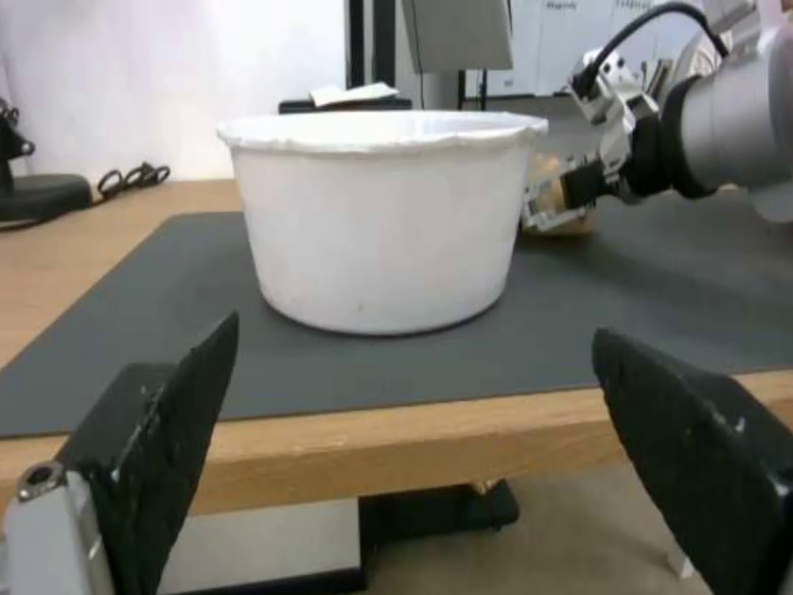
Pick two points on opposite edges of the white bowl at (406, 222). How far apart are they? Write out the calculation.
True size ~ 18.3 cm
Edges: (246, 222), (517, 222)
Apparent size = 517 - 246 = 271 px
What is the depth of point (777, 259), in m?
0.42
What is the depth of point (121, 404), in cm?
9.1
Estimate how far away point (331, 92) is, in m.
0.71
